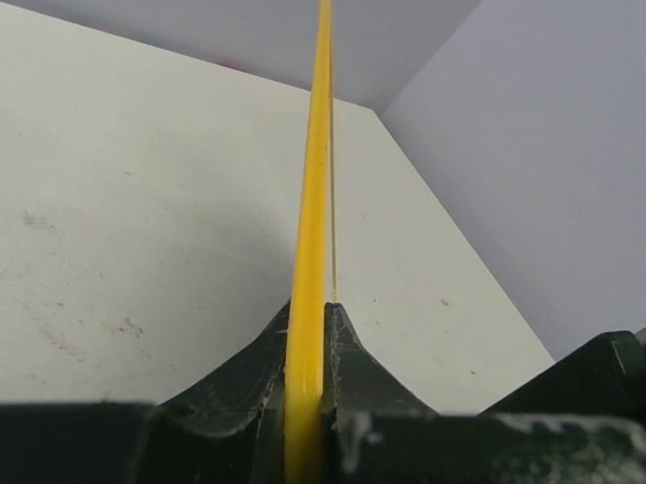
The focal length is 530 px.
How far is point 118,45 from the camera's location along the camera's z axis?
0.56 meters

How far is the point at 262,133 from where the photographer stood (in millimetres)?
630

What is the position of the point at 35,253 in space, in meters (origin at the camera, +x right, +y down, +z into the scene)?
(-0.186, 0.008, 0.343)

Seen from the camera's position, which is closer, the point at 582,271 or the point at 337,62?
the point at 582,271

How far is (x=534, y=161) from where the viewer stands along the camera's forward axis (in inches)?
30.78

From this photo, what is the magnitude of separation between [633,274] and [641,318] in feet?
0.19

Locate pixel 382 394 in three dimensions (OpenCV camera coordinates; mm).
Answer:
(9, 24, 82)

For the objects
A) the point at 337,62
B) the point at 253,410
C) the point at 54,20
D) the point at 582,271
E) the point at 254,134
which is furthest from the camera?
the point at 337,62

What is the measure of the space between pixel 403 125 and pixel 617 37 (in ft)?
1.17

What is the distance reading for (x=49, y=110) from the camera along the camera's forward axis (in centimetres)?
43.5

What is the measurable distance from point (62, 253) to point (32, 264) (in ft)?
0.07

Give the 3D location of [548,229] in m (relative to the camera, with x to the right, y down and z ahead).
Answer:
(0.333, -0.019, 0.769)

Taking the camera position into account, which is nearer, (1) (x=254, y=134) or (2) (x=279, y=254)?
(2) (x=279, y=254)

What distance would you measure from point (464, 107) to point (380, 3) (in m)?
0.22

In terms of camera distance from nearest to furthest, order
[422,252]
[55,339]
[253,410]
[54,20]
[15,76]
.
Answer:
[253,410] < [55,339] < [15,76] < [54,20] < [422,252]

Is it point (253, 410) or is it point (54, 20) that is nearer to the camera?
point (253, 410)

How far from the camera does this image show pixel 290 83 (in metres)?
0.78

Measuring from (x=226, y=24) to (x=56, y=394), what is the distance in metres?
0.50

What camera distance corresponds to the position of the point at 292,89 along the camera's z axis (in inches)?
30.35

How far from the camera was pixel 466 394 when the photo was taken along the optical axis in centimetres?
54.1

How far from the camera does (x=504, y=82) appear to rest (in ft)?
2.66

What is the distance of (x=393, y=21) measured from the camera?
0.78 metres
